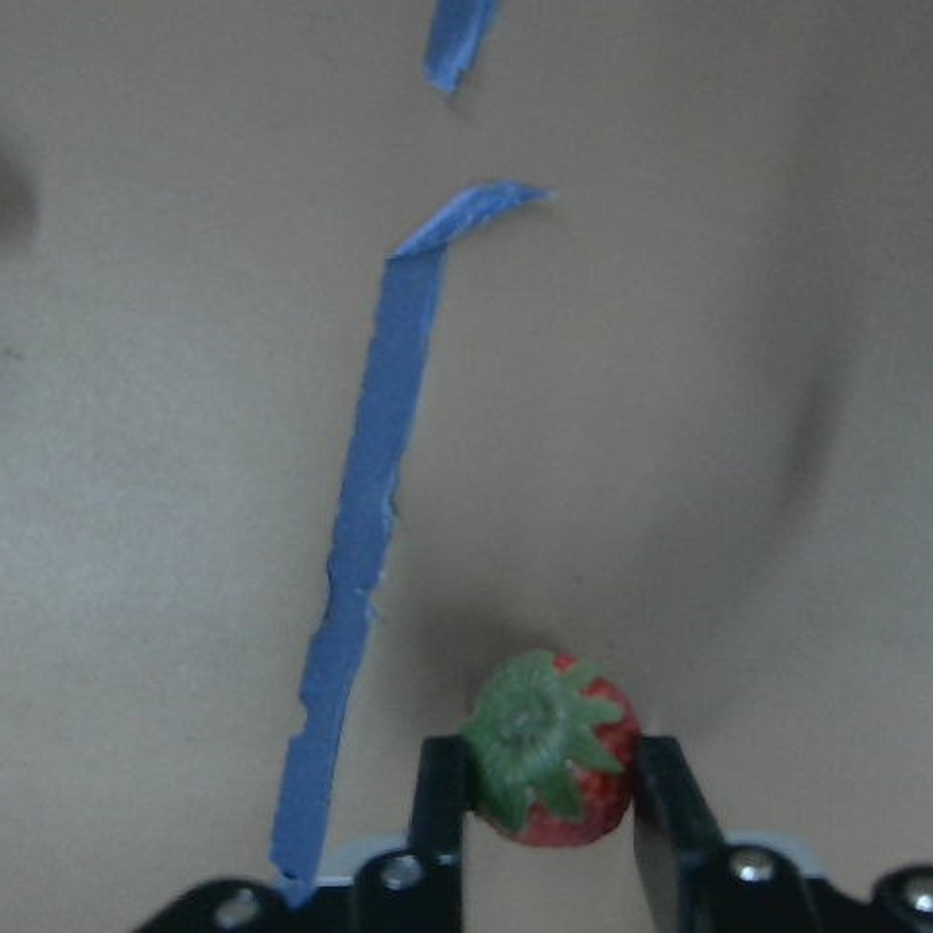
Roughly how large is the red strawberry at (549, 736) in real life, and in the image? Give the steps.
True size ≈ 3.0 cm
Edge pixels: (536, 843), (559, 656)
Size in pixels = √((559 − 536)² + (843 − 656)²) = 188 px
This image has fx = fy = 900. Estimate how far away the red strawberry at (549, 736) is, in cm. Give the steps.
Distance from the camera = focal length × true size / size in pixels = 900 × 3.0 / 188 = 14.4 cm
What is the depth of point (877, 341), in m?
0.16
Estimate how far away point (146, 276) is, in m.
0.14
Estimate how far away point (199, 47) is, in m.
0.14
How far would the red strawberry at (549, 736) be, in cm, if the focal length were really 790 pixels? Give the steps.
Distance from the camera = focal length × true size / size in pixels = 790 × 3.0 / 188 = 12.6 cm
